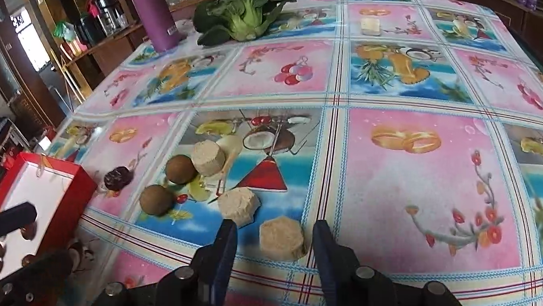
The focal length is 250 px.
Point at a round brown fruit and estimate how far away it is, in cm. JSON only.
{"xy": [178, 170], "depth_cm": 16.5}
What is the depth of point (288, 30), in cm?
33.6
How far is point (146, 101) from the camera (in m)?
0.29
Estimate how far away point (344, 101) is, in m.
0.20
